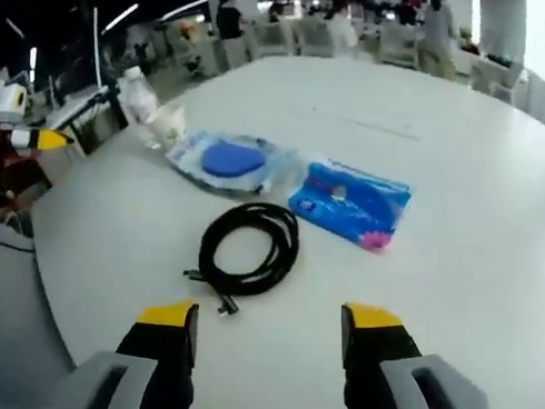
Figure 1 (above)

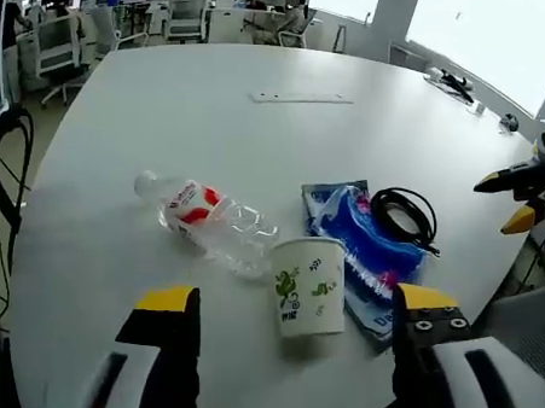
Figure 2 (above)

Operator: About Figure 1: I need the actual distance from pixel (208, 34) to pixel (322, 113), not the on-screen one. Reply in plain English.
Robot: The actual distance between pixel (208, 34) and pixel (322, 113) is close to 420.2cm.
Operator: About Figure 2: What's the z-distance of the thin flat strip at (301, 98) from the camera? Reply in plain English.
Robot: The thin flat strip at (301, 98) is at a depth of 58.3cm.
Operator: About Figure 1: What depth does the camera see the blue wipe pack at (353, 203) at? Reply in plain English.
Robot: Along the camera's viewing axis, the blue wipe pack at (353, 203) is 25.8cm out.
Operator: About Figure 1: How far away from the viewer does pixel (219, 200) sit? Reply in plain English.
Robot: The camera is separated from pixel (219, 200) by 30.1cm.
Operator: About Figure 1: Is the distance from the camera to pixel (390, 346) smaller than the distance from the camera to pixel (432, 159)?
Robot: yes
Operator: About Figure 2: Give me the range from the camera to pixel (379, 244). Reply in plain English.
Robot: Relative to the camera, pixel (379, 244) sits at a depth of 26.0cm.
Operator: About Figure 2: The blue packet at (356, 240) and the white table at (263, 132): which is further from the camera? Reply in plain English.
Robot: Between the white table at (263, 132) and the blue packet at (356, 240), the one that lies farther from the camera is the white table.
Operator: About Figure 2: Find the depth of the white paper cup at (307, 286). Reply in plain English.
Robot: The distance between the lens and the white paper cup at (307, 286) is 19.2cm.
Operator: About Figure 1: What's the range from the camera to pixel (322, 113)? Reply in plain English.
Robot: Pixel (322, 113) lies at roughly 44.7cm from the camera.
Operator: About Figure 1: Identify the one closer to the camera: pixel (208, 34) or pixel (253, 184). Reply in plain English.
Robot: The nearer to the camera, of pixel (208, 34) and pixel (253, 184), is pixel (253, 184).
